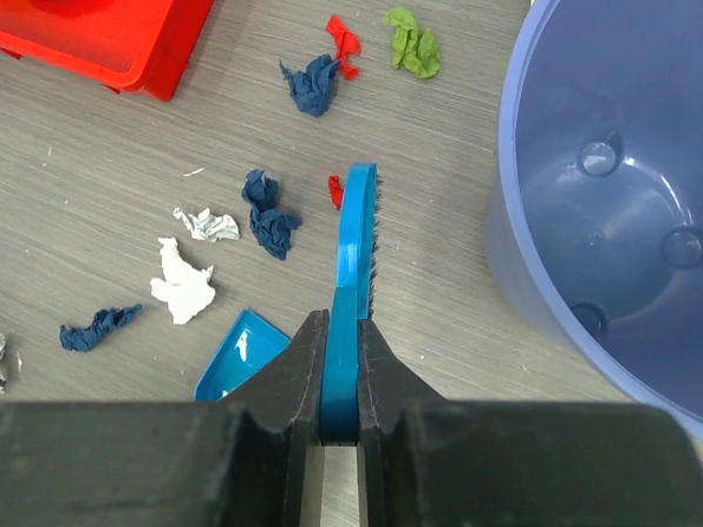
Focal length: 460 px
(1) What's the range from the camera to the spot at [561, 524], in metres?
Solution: 0.029 m
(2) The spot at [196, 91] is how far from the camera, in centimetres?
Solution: 51.0 cm
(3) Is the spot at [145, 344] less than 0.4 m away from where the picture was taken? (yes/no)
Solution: no
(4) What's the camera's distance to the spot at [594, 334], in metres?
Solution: 0.409 m
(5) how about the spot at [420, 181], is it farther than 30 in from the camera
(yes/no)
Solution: no
